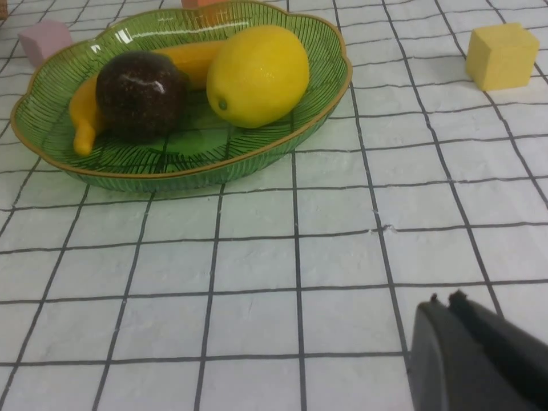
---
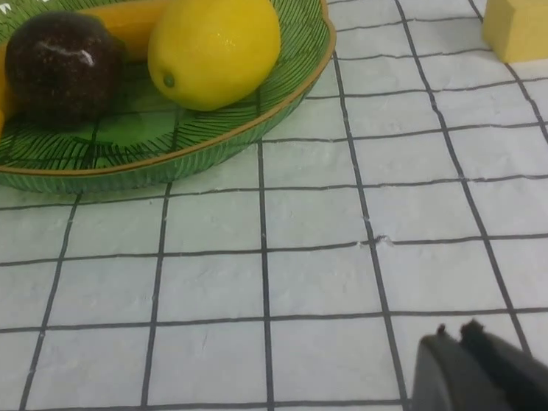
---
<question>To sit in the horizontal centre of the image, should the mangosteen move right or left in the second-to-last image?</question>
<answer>right</answer>
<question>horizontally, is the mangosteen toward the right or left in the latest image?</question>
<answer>left</answer>
